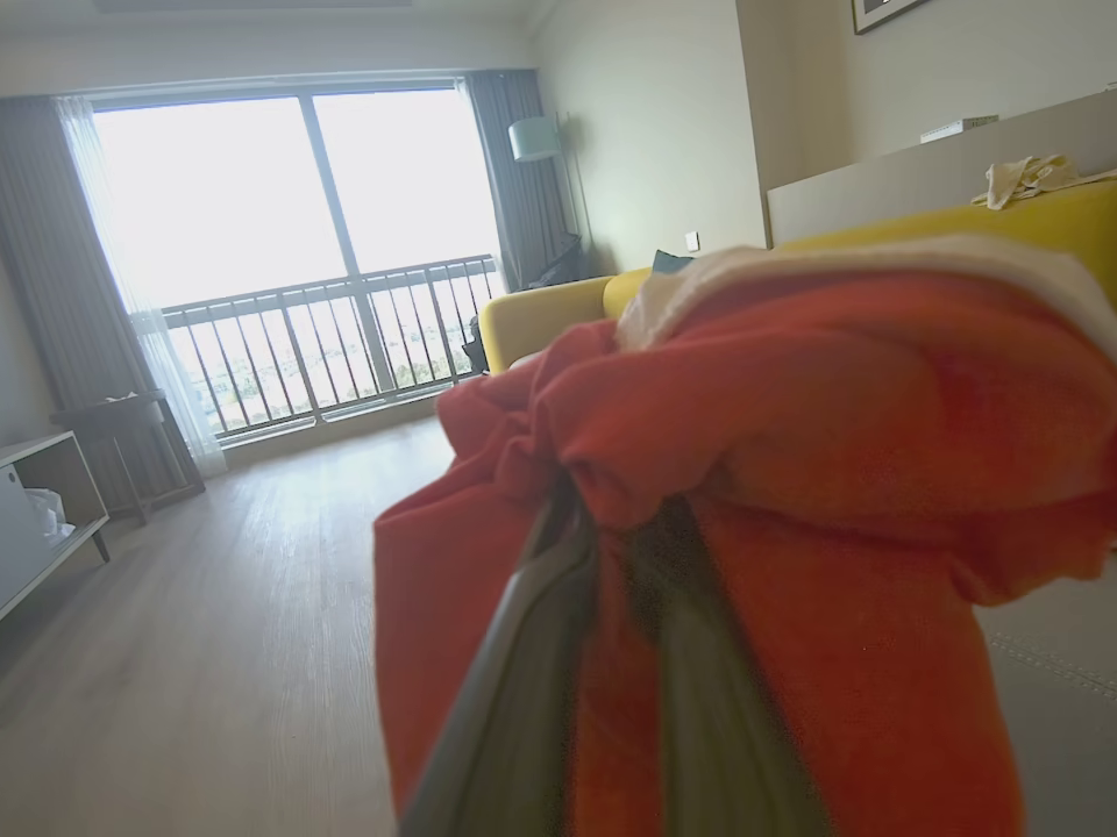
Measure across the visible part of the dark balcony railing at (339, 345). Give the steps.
True size ≈ 74.8 cm
Endpoints: (327, 281), (353, 413)
Size in pixels = √((353 − 327)² + (413 − 281)²) = 135 px
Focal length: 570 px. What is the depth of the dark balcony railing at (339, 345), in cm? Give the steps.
Distance = focal length × true size ÷ size in pixels = 570 × 74.8 ÷ 135 = 315.8 cm
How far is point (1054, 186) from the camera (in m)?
1.196
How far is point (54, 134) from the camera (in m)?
2.282
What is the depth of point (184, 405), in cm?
264.2
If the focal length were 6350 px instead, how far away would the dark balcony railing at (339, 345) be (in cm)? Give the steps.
Distance = focal length × true size ÷ size in pixels = 6350 × 74.8 ÷ 135 = 3518.4 cm
